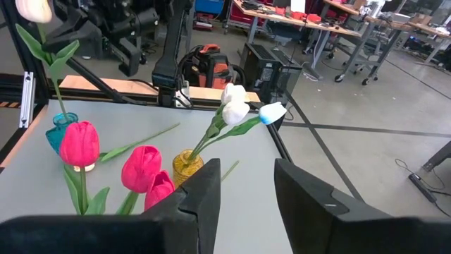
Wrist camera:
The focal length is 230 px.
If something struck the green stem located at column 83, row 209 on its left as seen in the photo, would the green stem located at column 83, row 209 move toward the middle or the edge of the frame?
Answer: the middle
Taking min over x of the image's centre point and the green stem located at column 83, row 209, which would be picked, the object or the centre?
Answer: the object
